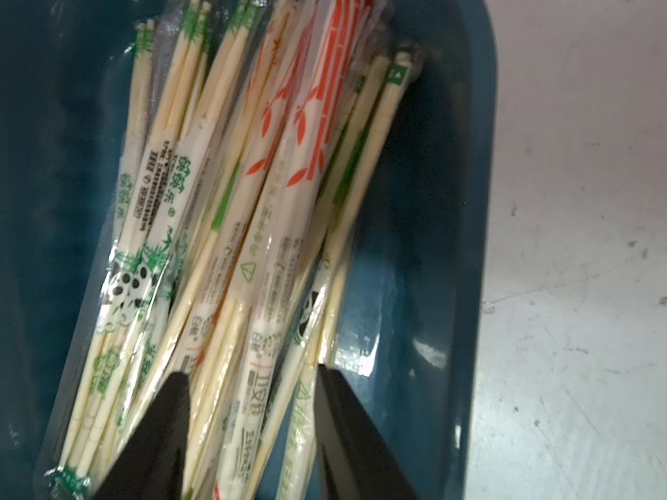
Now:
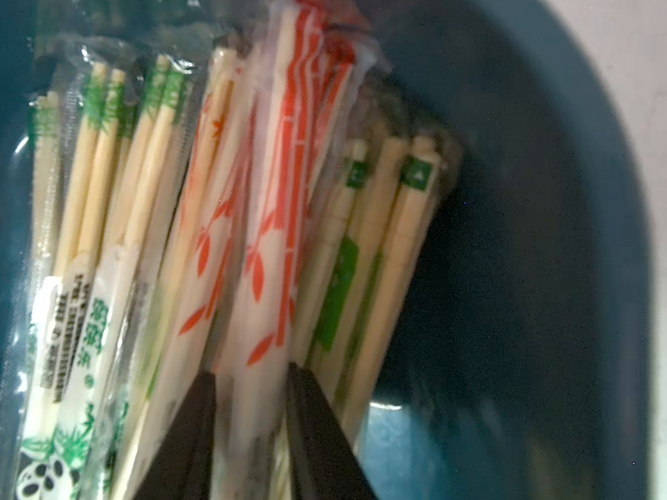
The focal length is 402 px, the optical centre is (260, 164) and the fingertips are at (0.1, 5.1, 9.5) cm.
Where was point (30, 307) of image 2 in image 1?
[128, 166]
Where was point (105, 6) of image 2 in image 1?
out of view
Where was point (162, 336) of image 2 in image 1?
[225, 184]
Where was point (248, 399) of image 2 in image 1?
[285, 209]
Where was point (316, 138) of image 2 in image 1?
[349, 45]
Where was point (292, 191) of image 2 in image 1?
[331, 76]
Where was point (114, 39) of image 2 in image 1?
out of view
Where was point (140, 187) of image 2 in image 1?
[221, 80]
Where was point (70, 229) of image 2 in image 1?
[164, 108]
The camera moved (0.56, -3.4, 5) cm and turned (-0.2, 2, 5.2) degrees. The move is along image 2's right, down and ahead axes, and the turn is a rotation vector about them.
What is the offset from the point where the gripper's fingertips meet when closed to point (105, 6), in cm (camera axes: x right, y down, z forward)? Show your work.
In image 1: out of view, so can't triangulate
Depth: about 8.7 cm
Right of the camera: about -3.4 cm
Down from the camera: about -3.2 cm
From the fingertips = (right, down, depth) - fingertips = (-3.4, -3.2, 8.7) - (0.1, 5.1, 9.5) = (-3.5, -8.3, -0.8) cm
Between the fingers? no
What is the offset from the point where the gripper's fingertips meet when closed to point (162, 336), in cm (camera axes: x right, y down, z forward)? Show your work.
In image 1: (225, 184)
Lens distortion: small
Without the rotation = (225, 184) rotated by (0.2, -2, -5.2) degrees = (213, 186)
Shift in y = 186 - 336 = -150 px
Pixels from centre = 186 - 164 = 22 px
Depth = (focal length * move down - pixels from centre * move ahead) / shift = (402 * (-3.4) - 22 * 5) / (-150) = (-1366.8 - 110) / (-150) = -1476.8 / (-150) = 9.8 cm
Right of the camera: about -2.4 cm
Down from the camera: about 3.9 cm
From the fingertips = (right, down, depth) - fingertips = (-2.4, 3.9, 9.8) - (0.1, 5.1, 9.5) = (-2.5, -1.2, 0.3) cm
Between the fingers? maybe
